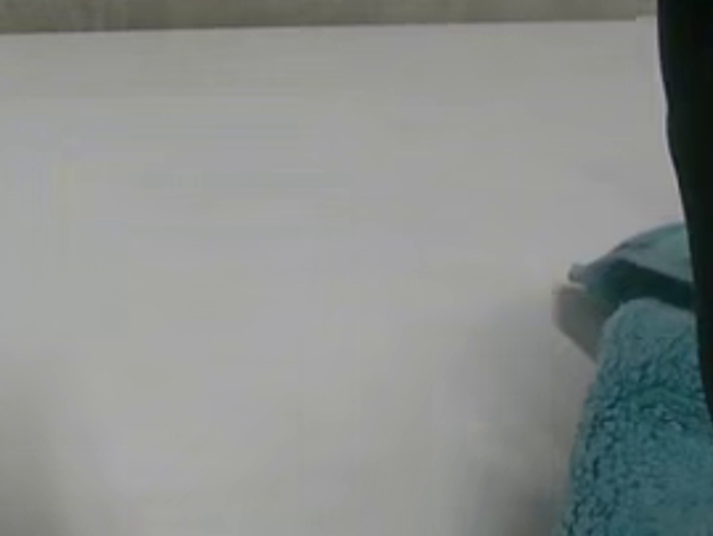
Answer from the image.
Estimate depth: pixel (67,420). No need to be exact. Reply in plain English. Along the camera's viewing axis, pixel (67,420) is 38 centimetres out.
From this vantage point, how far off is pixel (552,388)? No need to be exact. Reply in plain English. From the lens, pixel (552,388) is about 44 centimetres away.
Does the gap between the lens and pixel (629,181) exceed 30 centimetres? Yes.
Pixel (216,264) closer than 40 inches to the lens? Yes.
